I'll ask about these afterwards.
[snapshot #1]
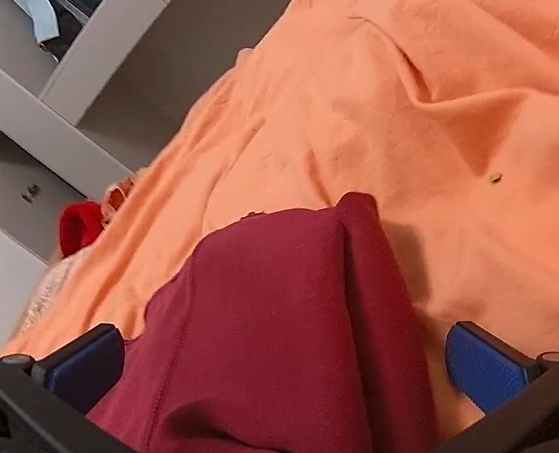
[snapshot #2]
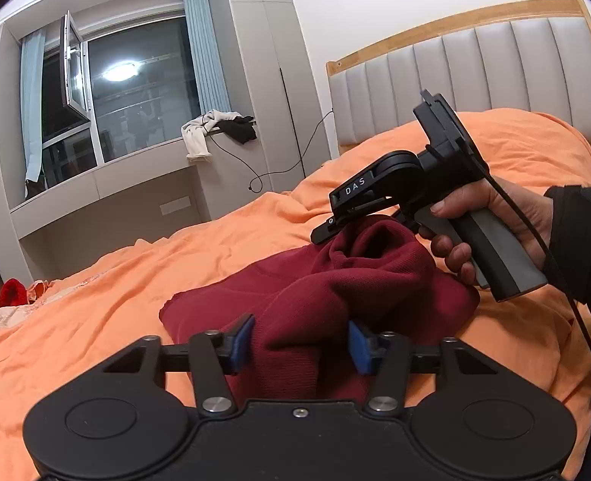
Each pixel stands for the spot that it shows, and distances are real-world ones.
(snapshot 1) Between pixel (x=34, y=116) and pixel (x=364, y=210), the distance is 2.20 meters.
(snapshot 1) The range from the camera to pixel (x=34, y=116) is 2.02 meters.
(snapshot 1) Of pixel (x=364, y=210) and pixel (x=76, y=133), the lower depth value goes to pixel (x=364, y=210).
